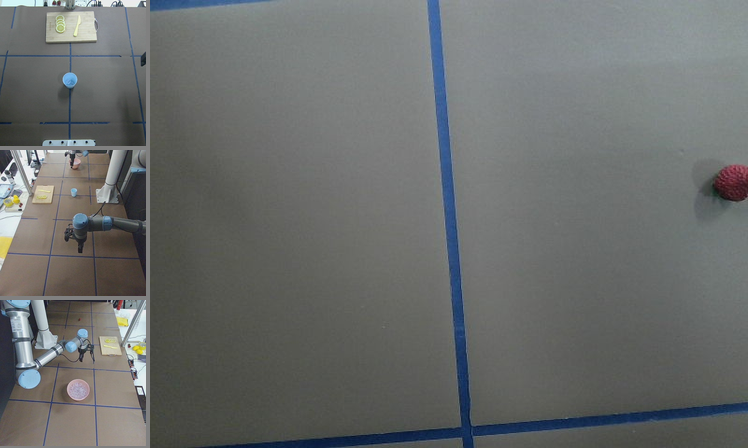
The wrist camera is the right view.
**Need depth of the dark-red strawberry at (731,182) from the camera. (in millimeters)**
It's about 356 millimeters away.

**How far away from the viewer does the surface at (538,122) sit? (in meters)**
It's 0.371 meters away.

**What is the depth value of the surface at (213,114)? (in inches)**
Around 14.4 inches.

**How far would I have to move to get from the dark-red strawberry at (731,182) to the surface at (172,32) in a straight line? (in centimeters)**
~48.0 centimeters

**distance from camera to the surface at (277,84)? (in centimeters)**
36.5 centimeters or so.

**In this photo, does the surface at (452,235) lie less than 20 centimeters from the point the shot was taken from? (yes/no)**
no

